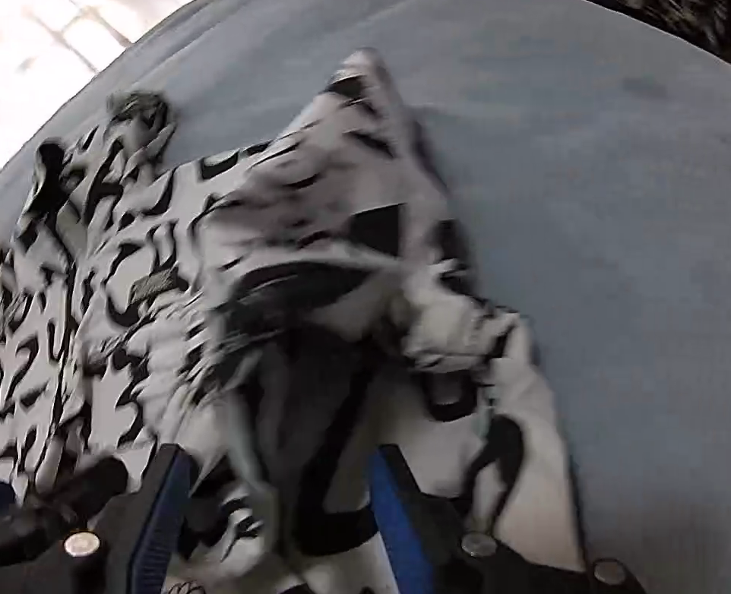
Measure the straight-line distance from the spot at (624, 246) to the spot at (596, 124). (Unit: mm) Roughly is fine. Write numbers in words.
One hundred two millimetres.
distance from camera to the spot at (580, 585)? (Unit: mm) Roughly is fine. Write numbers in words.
Sixty-nine millimetres.
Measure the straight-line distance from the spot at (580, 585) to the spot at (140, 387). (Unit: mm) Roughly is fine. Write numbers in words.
Two hundred sixty-five millimetres.
